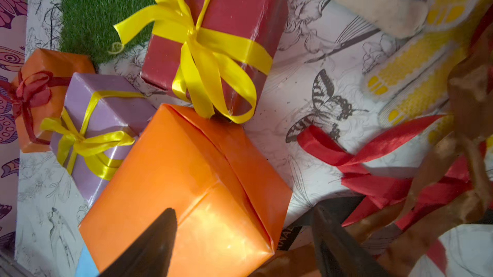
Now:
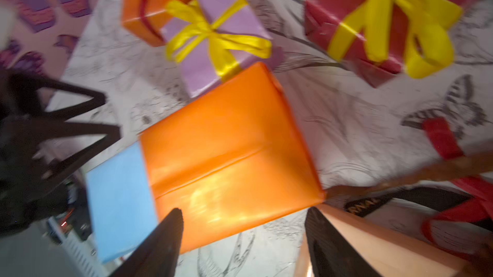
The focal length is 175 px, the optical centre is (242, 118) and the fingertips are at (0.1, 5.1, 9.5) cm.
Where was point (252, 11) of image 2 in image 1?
[106, 102]
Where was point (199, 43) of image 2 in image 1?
[79, 150]
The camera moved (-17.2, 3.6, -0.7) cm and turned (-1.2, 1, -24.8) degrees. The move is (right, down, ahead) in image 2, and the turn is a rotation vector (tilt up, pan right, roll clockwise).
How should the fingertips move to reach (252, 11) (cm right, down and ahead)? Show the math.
Match in image 1: (106, 102)
Lens distortion: small
With the camera's turn undone = (106, 102) rotated by (1.2, -1, 24.8) degrees = (121, 41)
Shift in x = 121 - 252 = -131 px
Pixels from centre = 121 - 242 = -121 px
Depth = (focal length * move right - pixels from centre * move ahead) / shift = (175 * (-17.2) - (-121) * (-0.7)) / (-131) = (-3010 - 84.7) / (-131) = -3094.7 / (-131) = 23.6 cm
Right of the camera ~ 1.3 cm
Down from the camera ~ -13.6 cm
Offset = (right, down, depth) - fingertips = (1.3, -13.6, 23.6) - (0.1, 5.1, 9.5) = (1.2, -18.7, 14.1) cm
Between the fingers? no
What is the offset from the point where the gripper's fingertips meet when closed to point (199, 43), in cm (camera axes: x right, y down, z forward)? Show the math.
Match in image 1: (79, 150)
Lens distortion: small
With the camera's turn undone = (79, 150) rotated by (1.2, -1, 24.8) degrees = (76, 74)
Shift in x = 76 - 199 = -123 px
Pixels from centre = 76 - 242 = -166 px
Depth = (focal length * move right - pixels from centre * move ahead) / shift = (175 * (-17.2) - (-166) * (-0.7)) / (-123) = (-3010 - 116.2) / (-123) = -3126.2 / (-123) = 25.4 cm
Right of the camera ~ -6.3 cm
Down from the camera ~ -10.2 cm
Offset = (right, down, depth) - fingertips = (-6.3, -10.2, 25.4) - (0.1, 5.1, 9.5) = (-6.4, -15.3, 15.9) cm
Between the fingers? no
